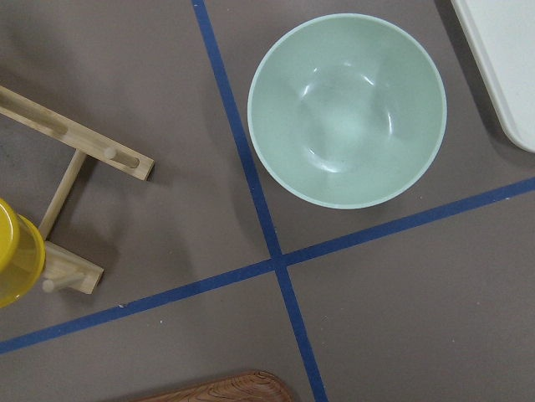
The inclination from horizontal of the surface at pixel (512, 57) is 2°.
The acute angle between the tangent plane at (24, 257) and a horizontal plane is 73°.
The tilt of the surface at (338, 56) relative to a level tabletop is 60°.
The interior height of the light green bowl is 4.7 cm.
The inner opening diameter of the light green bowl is 12.5 cm.
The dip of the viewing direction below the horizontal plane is 86°.
